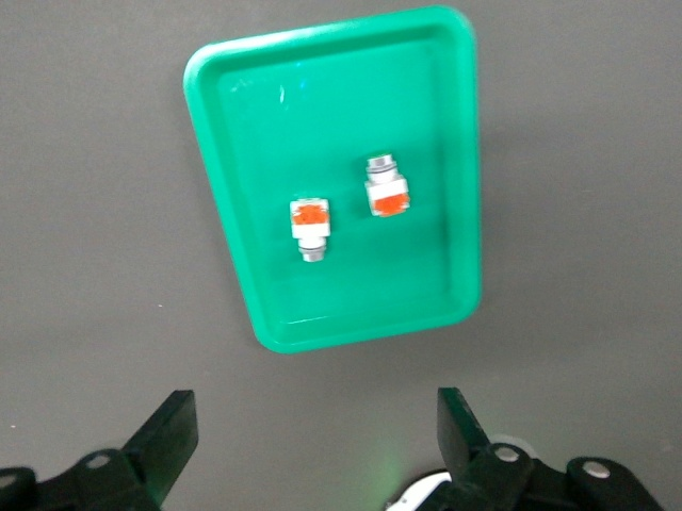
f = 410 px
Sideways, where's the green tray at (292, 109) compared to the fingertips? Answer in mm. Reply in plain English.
With respect to the gripper tips, the lateral displacement of the green tray at (292, 109) is 41 millimetres left.
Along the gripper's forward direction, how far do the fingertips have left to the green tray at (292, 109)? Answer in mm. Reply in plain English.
Looking down the gripper's axis, the fingertips are behind the green tray at (292, 109) by 256 millimetres.
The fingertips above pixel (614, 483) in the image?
Yes.
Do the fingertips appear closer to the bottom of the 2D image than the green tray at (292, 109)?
Yes.
